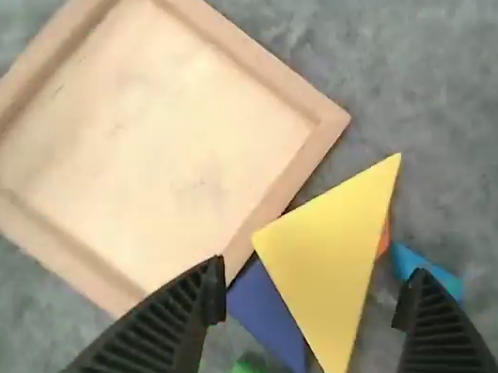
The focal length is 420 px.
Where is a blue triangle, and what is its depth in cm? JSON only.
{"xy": [256, 304], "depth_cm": 17.0}
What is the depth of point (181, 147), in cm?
17.8
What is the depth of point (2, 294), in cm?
17.3
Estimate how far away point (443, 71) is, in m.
0.190
